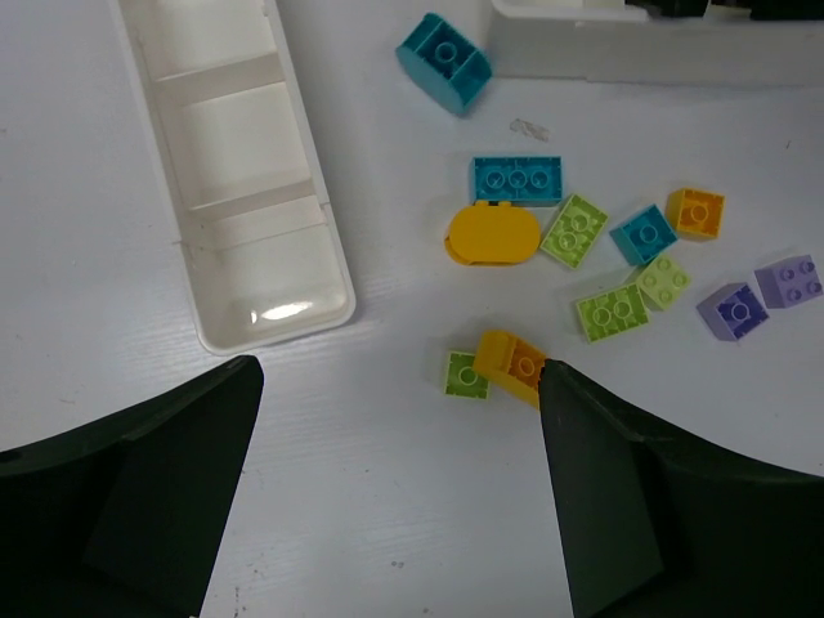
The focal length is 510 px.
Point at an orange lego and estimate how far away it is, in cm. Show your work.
Location: (693, 209)
Edges: (666, 208), (721, 219)
Span in pixels = √((721 − 666)² + (219 − 208)²) = 56 px
Physical span ≈ 3.9 cm
Depth = focal length × physical span / span in pixels = 510 × 3.9 / 56 = 35.5 cm
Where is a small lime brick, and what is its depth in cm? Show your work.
Location: (465, 383)
Edges: (465, 397), (471, 354)
Span in pixels = √((471 − 465)² + (397 − 354)²) = 43 px
Physical span ≈ 3.0 cm
Depth = focal length × physical span / span in pixels = 510 × 3.0 / 43 = 35.6 cm
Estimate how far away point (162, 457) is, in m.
0.10
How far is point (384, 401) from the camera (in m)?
0.37
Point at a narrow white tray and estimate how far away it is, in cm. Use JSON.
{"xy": [229, 232], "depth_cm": 36.2}
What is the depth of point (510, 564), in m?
0.37
